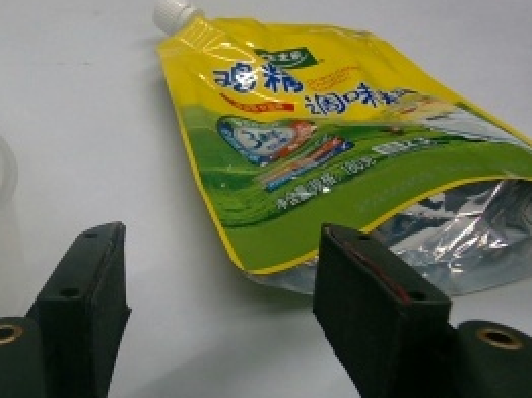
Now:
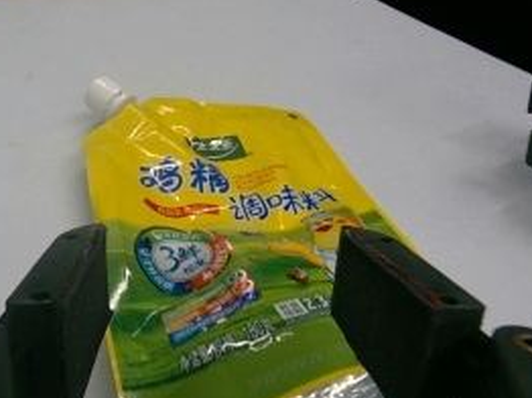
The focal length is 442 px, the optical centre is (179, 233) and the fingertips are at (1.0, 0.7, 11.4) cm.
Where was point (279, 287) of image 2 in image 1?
[373, 137]
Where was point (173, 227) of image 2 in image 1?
[252, 118]
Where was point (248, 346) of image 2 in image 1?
[349, 179]
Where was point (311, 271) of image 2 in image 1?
[404, 127]
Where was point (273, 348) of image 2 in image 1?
[376, 176]
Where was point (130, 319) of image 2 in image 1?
[222, 179]
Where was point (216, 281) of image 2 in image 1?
[303, 147]
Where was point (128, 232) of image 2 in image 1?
[210, 115]
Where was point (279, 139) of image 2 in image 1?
[349, 48]
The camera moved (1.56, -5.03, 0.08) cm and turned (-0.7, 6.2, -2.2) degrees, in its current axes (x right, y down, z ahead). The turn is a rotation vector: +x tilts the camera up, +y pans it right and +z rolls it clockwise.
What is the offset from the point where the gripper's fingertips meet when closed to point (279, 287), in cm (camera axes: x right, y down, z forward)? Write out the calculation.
Same point in image 1: (373, 137)
Lens distortion: small
Corrected for the turn = (373, 137) rotated by (0.7, -6.2, 2.2) degrees = (322, 142)
Parallax in y = 142 - 287 = -145 px
Pixels from centre = 142 - 233 = -91 px
Depth = (focal length · move down - pixels from centre · move ahead) / parallax = (442 · (-5.03) - (-91) · 0.08) / (-145) = (-2223.26 - (-7.28)) / (-145) = -2215.98 / (-145) = 15.3 cm
Right of the camera = (x - centre x) · depth / focal length = (279 - 179) · 15.3 / 442 = 3.5 cm
Down from the camera = (y - centre y) · depth / focal length = (287 - 233) · 15.3 / 442 = 1.9 cm
Offset = (right, down, depth) - fingertips = (3.5, 1.9, 15.3) - (1.0, 0.7, 11.4) = (2.5, 1.2, 3.9) cm
Between the fingers? no
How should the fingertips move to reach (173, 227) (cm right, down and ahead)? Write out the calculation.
Same point in image 1: (252, 118)
Lens distortion: small
Corrected for the turn = (252, 118) rotated by (0.7, -6.2, 2.2) degrees = (208, 116)
Parallax in y = 116 - 227 = -111 px
Pixels from centre = 116 - 233 = -117 px
Depth = (focal length · move down - pixels from centre · move ahead) / parallax = (442 · (-5.03) - (-117) · 0.08) / (-111) = (-2223.26 - (-9.36)) / (-111) = -2213.9 / (-111) = 19.9 cm
Right of the camera = (x - centre x) · depth / focal length = (173 - 179) · 19.9 / 442 = -0.3 cm
Down from the camera = (y - centre y) · depth / focal length = (227 - 233) · 19.9 / 442 = -0.3 cm
Offset = (right, down, depth) - fingertips = (-0.3, -0.3, 19.9) - (1.0, 0.7, 11.4) = (-1.3, -1.0, 8.5) cm
Between the fingers? no
